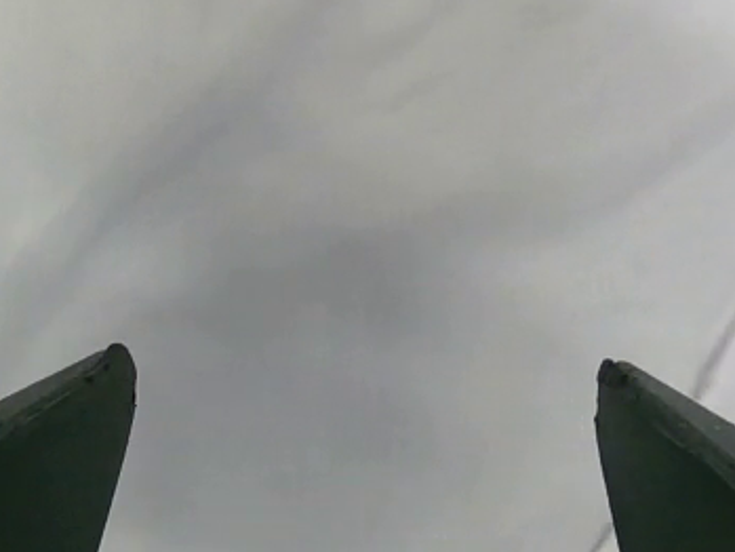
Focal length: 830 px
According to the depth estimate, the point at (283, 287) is 0.261 metres from the camera.
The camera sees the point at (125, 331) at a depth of 0.250 metres.
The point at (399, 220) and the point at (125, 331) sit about 0.091 metres from each other.
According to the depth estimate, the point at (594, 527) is 0.327 metres from the camera.
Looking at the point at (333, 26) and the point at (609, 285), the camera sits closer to the point at (333, 26).
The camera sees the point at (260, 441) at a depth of 0.273 metres.
